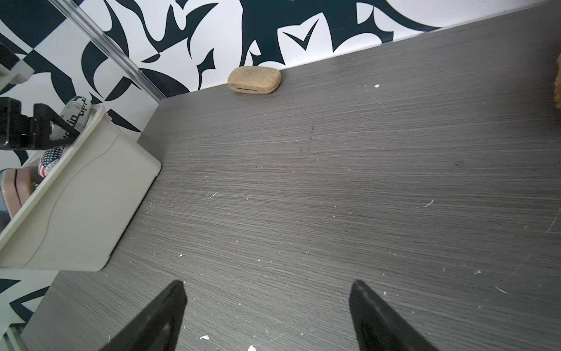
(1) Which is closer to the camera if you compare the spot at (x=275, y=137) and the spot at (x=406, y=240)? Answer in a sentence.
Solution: The spot at (x=406, y=240) is closest.
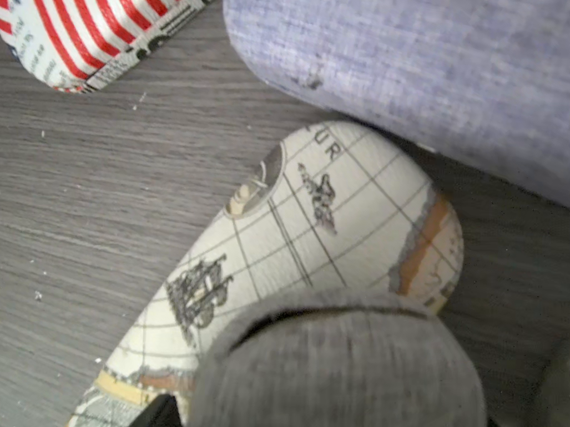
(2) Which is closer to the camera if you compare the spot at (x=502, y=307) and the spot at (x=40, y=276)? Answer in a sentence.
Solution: The spot at (x=502, y=307) is closest.
